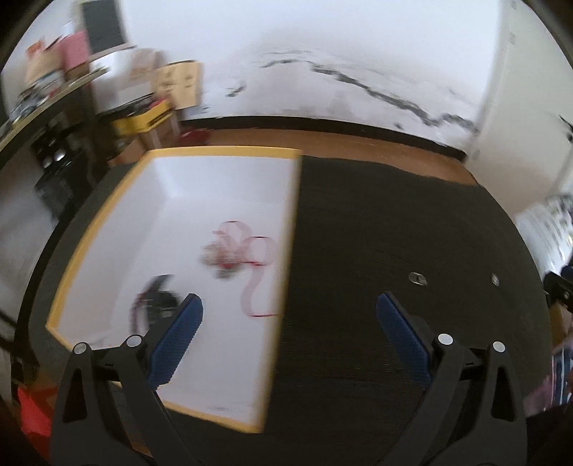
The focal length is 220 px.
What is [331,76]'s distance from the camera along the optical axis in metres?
1.186

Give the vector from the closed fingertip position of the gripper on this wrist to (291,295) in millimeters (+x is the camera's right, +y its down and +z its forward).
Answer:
(5, 46, 140)

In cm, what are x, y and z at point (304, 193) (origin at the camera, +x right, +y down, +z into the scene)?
(3.2, -7.0, 39.3)

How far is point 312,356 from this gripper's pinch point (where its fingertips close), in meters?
0.144

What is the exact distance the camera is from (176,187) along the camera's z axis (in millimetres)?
357

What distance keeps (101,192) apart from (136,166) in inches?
10.34

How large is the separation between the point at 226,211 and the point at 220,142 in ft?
4.123

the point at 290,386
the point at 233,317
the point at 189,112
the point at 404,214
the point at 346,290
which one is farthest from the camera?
the point at 189,112

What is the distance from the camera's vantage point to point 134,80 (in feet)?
2.710

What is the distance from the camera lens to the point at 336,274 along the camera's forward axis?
29.2 cm

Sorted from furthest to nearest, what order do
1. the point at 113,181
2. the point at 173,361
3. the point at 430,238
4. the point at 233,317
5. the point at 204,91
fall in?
the point at 204,91 > the point at 113,181 > the point at 430,238 > the point at 233,317 > the point at 173,361

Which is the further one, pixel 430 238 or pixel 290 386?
pixel 430 238

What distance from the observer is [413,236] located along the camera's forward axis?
1.113 feet

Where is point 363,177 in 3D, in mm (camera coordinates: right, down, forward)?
(161, -116, 435)

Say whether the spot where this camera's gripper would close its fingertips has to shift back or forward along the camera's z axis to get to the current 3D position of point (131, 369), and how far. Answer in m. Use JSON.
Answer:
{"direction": "back", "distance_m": 0.083}

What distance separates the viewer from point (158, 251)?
0.299 m

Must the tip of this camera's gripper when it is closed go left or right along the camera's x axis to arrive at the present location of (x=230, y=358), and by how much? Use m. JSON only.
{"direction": "left", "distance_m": 0.064}

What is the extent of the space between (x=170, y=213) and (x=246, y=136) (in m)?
1.276

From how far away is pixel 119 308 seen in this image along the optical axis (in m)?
0.232

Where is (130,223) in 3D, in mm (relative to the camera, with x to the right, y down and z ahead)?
(-237, -13, 270)

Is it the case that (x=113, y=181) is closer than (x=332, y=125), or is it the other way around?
(x=113, y=181)

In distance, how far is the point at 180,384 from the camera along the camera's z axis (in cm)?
18.6

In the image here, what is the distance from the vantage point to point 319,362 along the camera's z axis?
217 mm

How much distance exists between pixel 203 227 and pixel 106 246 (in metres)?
0.158

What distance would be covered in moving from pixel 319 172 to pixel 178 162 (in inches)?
10.72

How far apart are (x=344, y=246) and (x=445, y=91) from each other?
1743mm
